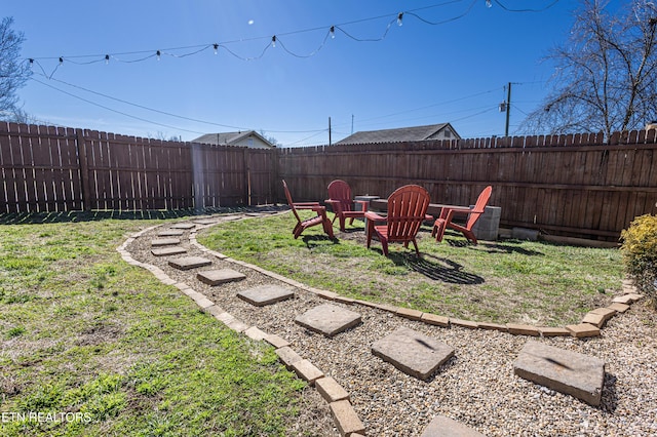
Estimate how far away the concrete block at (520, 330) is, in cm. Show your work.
Edge pixels: (506, 328), (539, 331)
Actual span ≈ 22.9 cm
Span in pixels = √((539 − 506)² + (331 − 328)²) = 33 px
Focal length ≈ 290 px
Depth = focal length × actual span ÷ span in pixels = 290 × 22.9 ÷ 33 = 201.2 cm
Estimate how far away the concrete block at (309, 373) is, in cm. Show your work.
Edge pixels: (295, 361), (317, 379)
Actual span ≈ 14.8 cm
Span in pixels = √((317 − 295)² + (379 − 361)²) = 28 px
Depth = focal length × actual span ÷ span in pixels = 290 × 14.8 ÷ 28 = 153.3 cm
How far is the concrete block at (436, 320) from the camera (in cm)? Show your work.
Edge pixels: (421, 316), (449, 323)
Actual span ≈ 21.0 cm
Span in pixels = √((449 − 421)² + (323 − 316)²) = 29 px
Depth = focal length × actual span ÷ span in pixels = 290 × 21.0 ÷ 29 = 210.0 cm
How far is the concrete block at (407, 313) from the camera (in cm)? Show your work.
Edge pixels: (396, 311), (421, 316)
Actual span ≈ 19.6 cm
Span in pixels = √((421 − 396)² + (316 − 311)²) = 25 px
Depth = focal length × actual span ÷ span in pixels = 290 × 19.6 ÷ 25 = 227.4 cm
